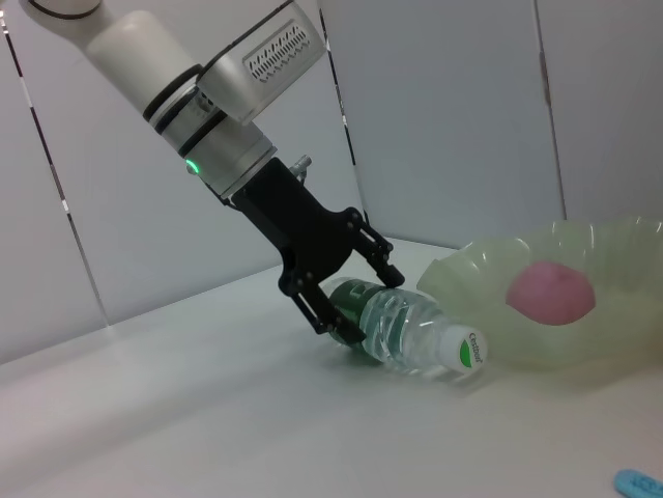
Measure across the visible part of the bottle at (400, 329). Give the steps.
Real size ~ 11.3 cm
Edges: (348, 318), (487, 349)
Apparent size = sqrt((487 - 348)**2 + (349 - 318)**2) = 142 px
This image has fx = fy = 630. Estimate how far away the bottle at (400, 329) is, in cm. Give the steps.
Depth = focal length * real size / apparent size = 630 * 11.3 / 142 = 50.1 cm
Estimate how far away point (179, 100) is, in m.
0.413
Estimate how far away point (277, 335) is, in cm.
63.6
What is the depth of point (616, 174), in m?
0.540
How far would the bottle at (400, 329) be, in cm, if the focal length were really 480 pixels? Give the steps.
Depth = focal length * real size / apparent size = 480 * 11.3 / 142 = 38.2 cm
